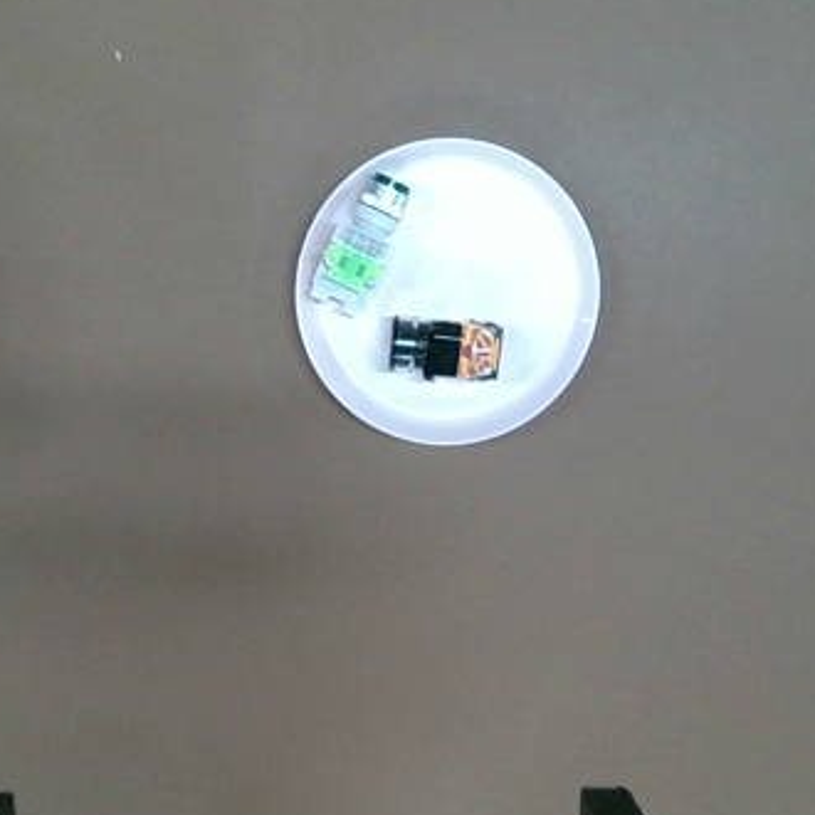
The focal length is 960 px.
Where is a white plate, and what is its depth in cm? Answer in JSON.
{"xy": [495, 248], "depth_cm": 58.7}
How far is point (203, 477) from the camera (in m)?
0.622
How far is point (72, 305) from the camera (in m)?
0.603
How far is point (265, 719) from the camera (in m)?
0.653
